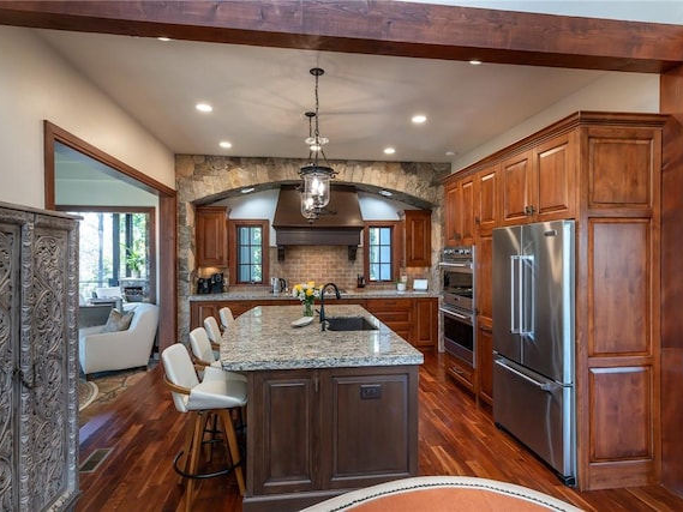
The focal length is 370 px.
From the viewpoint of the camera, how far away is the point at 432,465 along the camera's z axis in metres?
2.61

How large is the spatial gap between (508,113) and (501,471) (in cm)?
324

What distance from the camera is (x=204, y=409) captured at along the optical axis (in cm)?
215

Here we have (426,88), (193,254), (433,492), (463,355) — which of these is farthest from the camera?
(193,254)

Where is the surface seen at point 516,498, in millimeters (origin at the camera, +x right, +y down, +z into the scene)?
(482, 667, 1016)

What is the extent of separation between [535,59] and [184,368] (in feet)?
9.44

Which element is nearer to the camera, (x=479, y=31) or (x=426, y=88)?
(x=479, y=31)

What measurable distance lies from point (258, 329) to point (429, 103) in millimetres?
2573

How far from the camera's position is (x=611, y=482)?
93.3 inches

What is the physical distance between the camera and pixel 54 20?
71.0 inches

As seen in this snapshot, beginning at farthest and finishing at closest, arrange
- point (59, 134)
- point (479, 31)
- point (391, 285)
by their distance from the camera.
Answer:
point (391, 285) → point (59, 134) → point (479, 31)

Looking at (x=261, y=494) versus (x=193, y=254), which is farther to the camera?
(x=193, y=254)

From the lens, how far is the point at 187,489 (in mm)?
2164

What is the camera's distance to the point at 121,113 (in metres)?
3.51

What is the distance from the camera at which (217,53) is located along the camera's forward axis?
256cm

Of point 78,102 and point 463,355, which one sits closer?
point 78,102

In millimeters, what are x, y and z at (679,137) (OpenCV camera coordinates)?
(2102, -739, 2303)

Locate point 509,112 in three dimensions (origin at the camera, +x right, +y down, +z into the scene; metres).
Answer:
(1.69, -1.45, 3.73)

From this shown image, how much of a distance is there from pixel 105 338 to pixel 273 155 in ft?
10.5

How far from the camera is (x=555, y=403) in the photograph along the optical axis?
248cm

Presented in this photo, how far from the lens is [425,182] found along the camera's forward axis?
5.75 m

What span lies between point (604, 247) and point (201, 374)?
3084mm

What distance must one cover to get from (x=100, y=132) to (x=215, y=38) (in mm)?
1798
